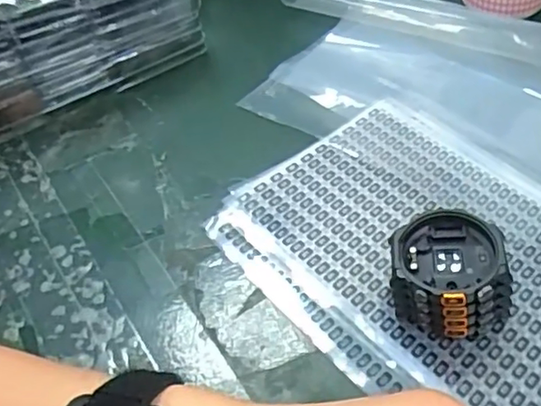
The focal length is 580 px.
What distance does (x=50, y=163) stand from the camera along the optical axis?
1.319 feet

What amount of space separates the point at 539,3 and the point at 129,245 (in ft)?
1.200

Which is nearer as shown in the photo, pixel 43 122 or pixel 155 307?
pixel 155 307

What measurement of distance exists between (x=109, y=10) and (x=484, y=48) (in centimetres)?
27.1

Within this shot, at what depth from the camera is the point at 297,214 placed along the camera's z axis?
336 millimetres

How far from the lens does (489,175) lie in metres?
0.336

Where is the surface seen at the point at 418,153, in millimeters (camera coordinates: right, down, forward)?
(93, -31, 356)

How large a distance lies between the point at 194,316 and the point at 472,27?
0.975 ft

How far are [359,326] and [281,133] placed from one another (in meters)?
0.151

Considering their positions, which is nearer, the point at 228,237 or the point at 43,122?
the point at 228,237

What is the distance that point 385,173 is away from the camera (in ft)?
1.147

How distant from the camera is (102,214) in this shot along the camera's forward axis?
0.363 meters

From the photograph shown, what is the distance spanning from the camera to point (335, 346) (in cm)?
28.9

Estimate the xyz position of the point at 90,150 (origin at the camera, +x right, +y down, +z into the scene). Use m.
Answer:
(-0.113, -0.036, 0.403)

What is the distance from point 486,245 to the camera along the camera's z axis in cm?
27.1

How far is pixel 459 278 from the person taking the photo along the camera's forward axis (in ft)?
0.856

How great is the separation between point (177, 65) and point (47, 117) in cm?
9.8

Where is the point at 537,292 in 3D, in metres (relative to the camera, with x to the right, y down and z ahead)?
(0.136, 0.046, 0.285)

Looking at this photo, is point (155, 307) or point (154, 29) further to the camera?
point (154, 29)

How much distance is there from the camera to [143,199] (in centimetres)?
36.8

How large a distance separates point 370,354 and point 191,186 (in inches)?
6.03
